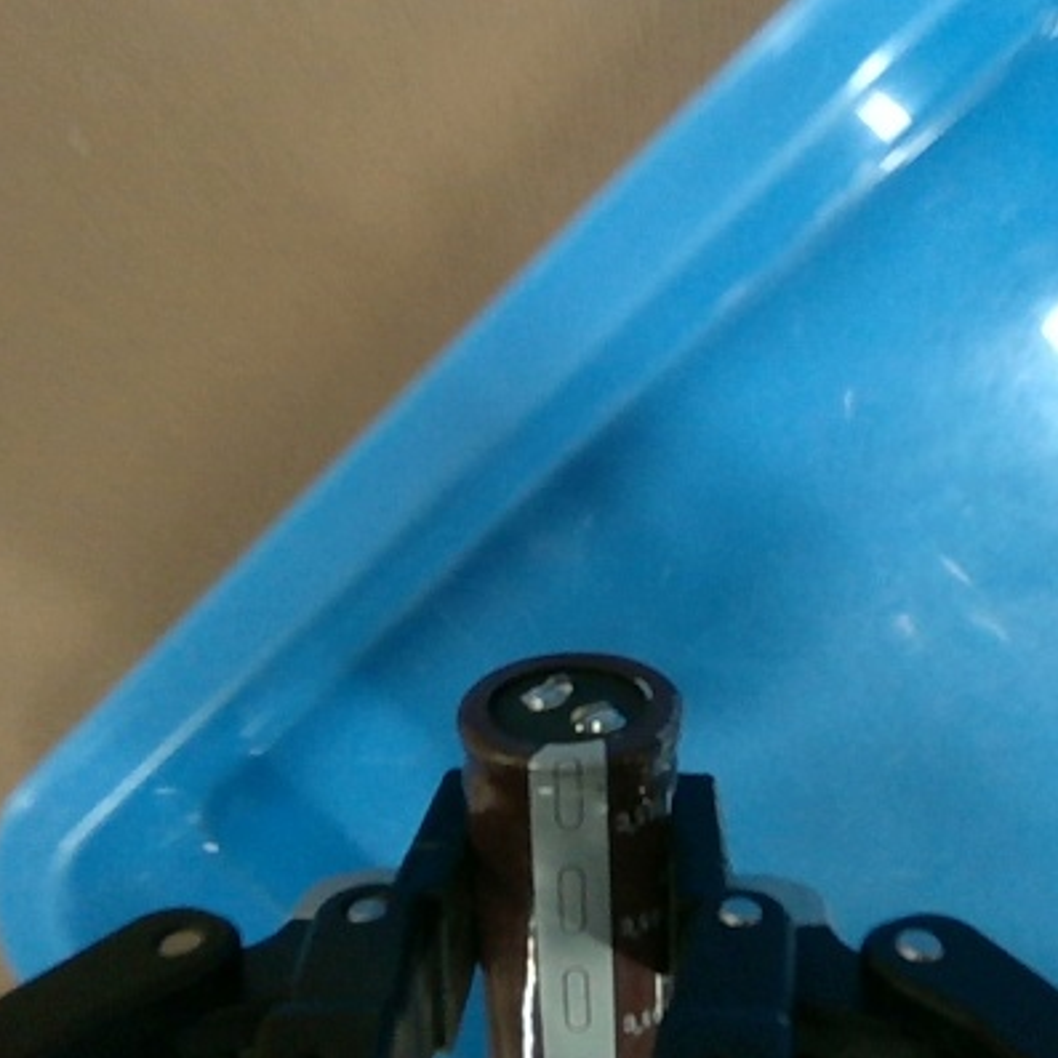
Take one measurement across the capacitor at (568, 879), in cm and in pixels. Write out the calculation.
Actual span ~ 2.5 cm
Endpoints: (475, 879), (667, 879)
Span in pixels = 667 - 475 = 192 px
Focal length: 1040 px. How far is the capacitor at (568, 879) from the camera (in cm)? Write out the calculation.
Distance = focal length * actual span / span in pixels = 1040 * 2.5 / 192 = 13.5 cm
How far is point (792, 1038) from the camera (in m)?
0.09
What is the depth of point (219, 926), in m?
0.12
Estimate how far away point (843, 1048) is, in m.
0.11
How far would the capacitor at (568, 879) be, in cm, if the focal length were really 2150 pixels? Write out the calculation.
Distance = focal length * actual span / span in pixels = 2150 * 2.5 / 192 = 28.0 cm
